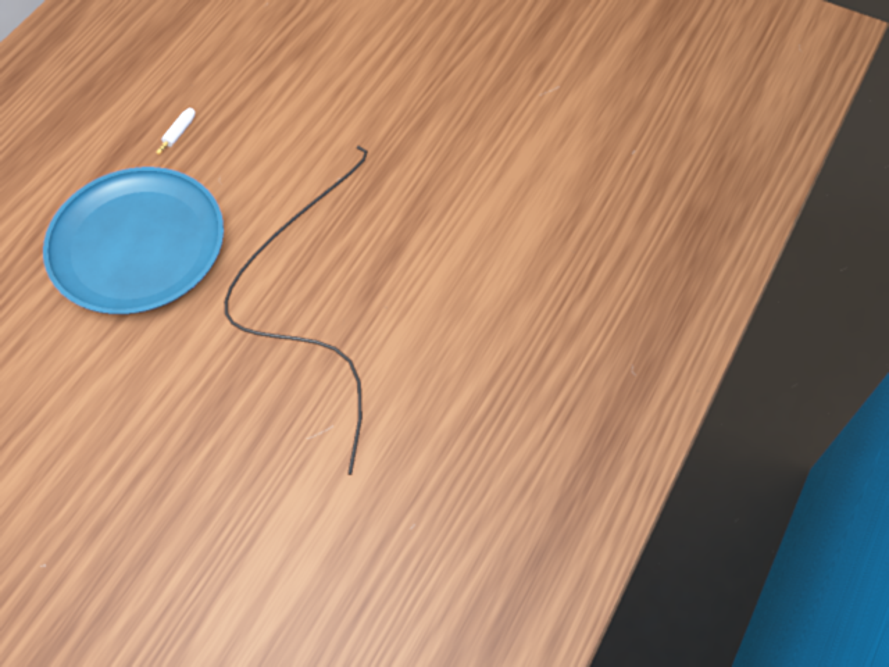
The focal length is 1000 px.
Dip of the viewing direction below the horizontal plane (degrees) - 60°
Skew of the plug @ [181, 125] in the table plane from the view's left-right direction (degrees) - 64°
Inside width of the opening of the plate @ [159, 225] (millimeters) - 135 mm
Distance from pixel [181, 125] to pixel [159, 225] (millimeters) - 101 mm
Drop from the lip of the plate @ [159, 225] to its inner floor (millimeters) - 9 mm
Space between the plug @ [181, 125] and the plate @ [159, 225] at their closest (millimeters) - 20 mm
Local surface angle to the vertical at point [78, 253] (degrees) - 90°
